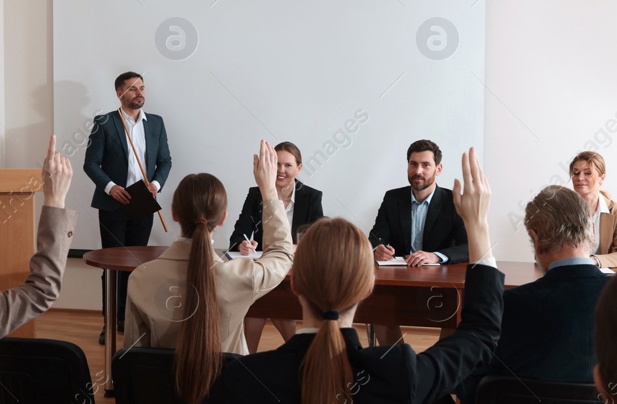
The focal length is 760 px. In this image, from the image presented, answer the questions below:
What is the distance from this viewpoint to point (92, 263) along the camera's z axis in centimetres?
369

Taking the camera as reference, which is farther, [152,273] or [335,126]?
[335,126]

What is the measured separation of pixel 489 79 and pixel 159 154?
2377mm

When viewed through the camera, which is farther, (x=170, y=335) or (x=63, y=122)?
(x=63, y=122)

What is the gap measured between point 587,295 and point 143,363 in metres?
1.24

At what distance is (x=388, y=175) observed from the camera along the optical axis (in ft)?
17.4

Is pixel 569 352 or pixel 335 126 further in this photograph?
pixel 335 126

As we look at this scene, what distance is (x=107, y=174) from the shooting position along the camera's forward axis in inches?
215

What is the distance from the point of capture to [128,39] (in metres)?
5.60

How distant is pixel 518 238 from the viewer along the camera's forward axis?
522 cm

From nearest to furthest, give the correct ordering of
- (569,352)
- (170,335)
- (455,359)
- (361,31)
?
1. (455,359)
2. (569,352)
3. (170,335)
4. (361,31)

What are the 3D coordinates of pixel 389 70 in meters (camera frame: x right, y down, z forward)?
(0.56, -0.91, 5.22)

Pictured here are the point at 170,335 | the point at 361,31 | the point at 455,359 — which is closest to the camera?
the point at 455,359

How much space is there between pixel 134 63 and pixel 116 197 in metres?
1.04

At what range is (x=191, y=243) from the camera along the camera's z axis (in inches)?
91.3

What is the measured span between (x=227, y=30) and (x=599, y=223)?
9.56ft

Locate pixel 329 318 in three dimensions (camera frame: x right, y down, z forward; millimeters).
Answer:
(39, 215, 1425)

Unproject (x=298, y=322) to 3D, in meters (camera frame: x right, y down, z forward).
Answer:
(-0.06, 0.76, 4.88)

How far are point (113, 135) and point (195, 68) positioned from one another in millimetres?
766

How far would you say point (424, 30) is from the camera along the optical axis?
5147 mm

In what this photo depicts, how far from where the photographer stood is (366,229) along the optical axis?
17.5 ft

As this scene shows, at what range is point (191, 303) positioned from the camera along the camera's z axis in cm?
220

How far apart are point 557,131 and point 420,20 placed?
1183 millimetres
